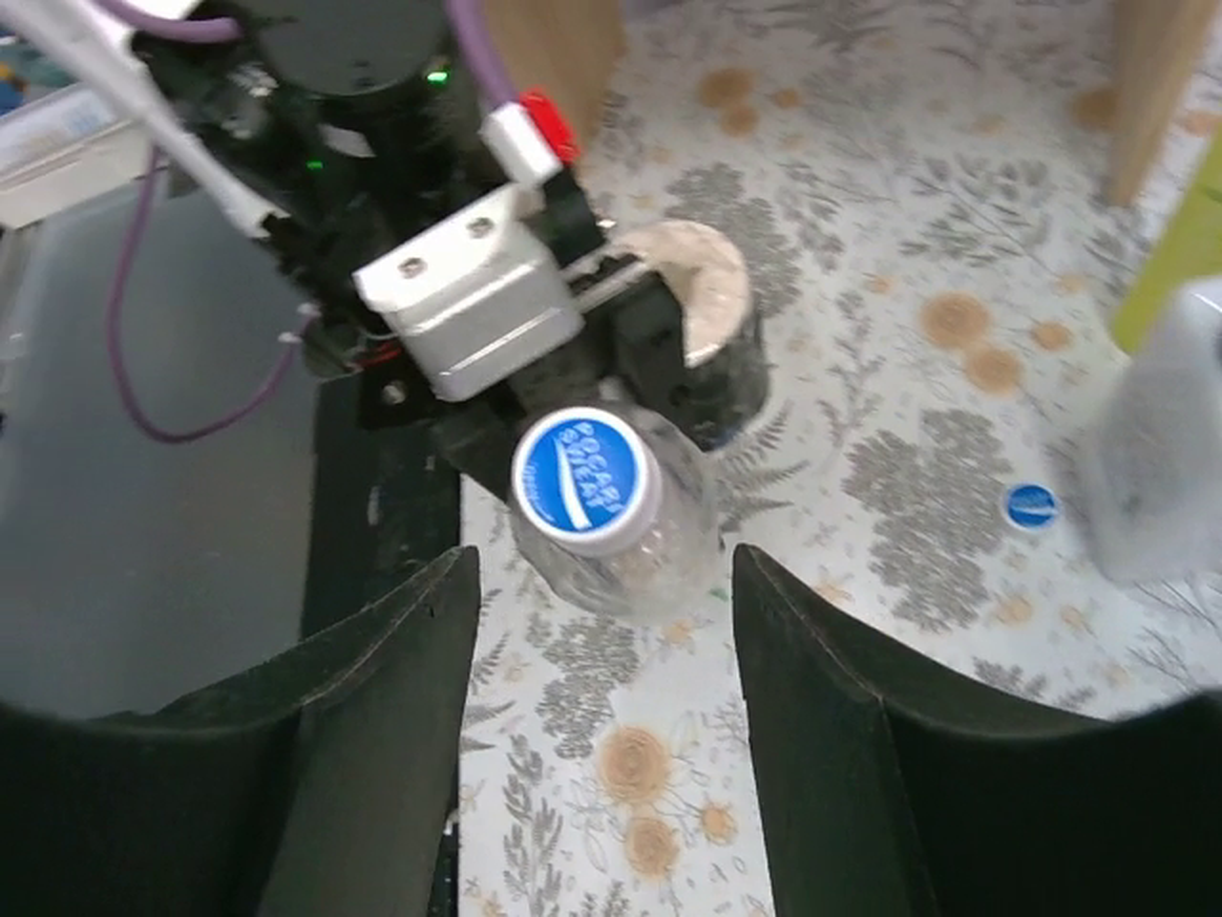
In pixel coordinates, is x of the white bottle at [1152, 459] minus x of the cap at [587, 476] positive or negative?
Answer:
positive
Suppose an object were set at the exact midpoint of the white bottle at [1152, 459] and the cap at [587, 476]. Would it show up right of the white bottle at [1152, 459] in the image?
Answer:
no
